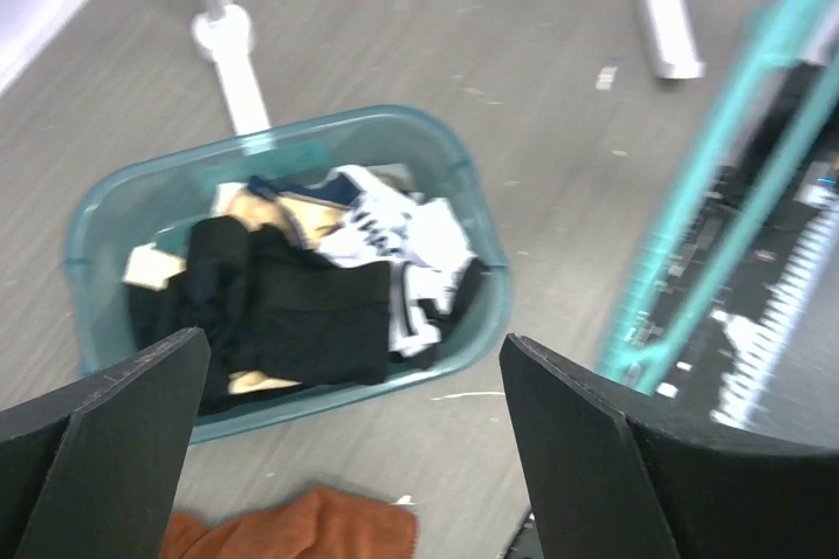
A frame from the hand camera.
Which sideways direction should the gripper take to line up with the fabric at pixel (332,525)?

Left.

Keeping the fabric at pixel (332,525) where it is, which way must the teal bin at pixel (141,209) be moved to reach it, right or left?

Right.

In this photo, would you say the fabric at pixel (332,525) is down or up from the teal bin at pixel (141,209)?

Down.

